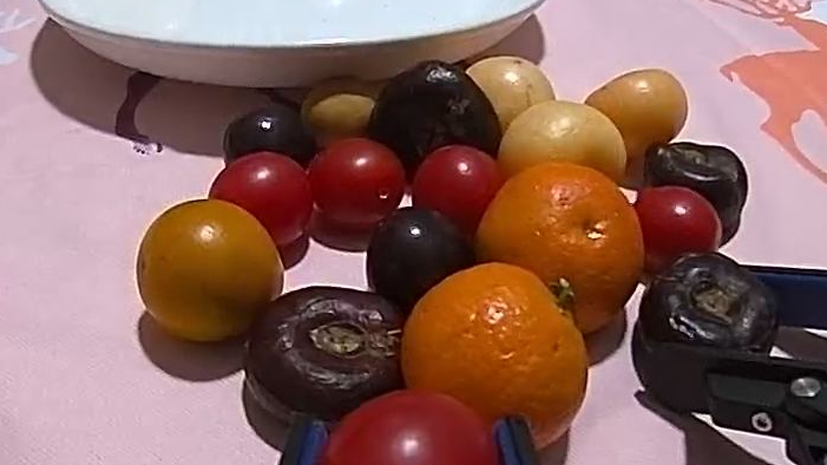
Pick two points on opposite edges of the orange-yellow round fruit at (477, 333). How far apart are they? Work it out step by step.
Physical span: about 4.2 cm
Edges: (415, 305), (586, 382)
Apparent span = sqrt((586 - 415)^2 + (382 - 305)^2) = 188 px
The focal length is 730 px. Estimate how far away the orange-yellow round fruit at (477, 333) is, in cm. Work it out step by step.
Distance from the camera = focal length * physical span / apparent span = 730 * 4.2 / 188 = 16.3 cm
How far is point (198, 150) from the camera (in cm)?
26.0
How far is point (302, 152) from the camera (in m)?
0.237
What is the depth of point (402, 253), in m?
0.190
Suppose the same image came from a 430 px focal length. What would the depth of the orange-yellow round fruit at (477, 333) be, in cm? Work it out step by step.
Distance from the camera = focal length * physical span / apparent span = 430 * 4.2 / 188 = 9.6 cm
